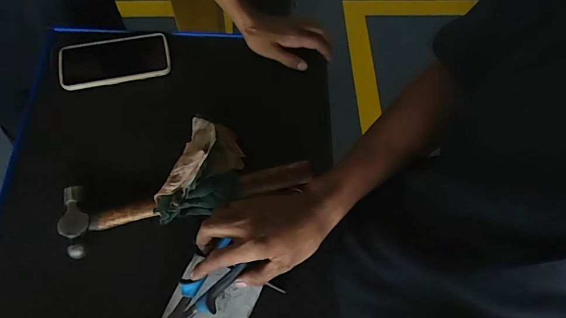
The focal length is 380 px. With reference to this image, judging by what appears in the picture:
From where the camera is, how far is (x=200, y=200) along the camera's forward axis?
49.9 centimetres

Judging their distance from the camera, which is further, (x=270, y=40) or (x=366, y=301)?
(x=270, y=40)

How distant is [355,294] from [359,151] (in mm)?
159

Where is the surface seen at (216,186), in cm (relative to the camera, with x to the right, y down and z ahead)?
(-8.9, 3.6, 50.4)

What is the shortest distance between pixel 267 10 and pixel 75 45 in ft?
2.413

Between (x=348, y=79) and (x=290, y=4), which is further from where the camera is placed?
(x=290, y=4)

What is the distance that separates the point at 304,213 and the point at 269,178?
0.096 metres

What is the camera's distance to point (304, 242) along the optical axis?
0.449 m

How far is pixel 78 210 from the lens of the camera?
0.491 m

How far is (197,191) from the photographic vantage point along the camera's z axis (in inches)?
19.62

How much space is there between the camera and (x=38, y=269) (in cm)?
48.1

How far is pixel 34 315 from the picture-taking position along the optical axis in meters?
0.457

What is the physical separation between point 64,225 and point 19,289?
89mm

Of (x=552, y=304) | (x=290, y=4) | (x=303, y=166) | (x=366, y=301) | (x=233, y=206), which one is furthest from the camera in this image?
(x=290, y=4)

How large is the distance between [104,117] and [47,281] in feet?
1.000

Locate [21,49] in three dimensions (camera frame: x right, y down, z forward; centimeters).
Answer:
(-47.4, -19.9, 69.0)

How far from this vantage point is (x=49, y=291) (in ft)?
1.539

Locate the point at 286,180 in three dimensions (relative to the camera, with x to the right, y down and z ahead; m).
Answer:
(0.005, 0.030, 0.526)

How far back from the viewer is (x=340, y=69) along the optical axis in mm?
649

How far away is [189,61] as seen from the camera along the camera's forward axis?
63.0 cm

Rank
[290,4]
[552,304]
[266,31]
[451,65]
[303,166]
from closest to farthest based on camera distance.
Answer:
[552,304]
[451,65]
[303,166]
[266,31]
[290,4]

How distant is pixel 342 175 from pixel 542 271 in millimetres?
258

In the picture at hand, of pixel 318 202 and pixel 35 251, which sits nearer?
pixel 318 202
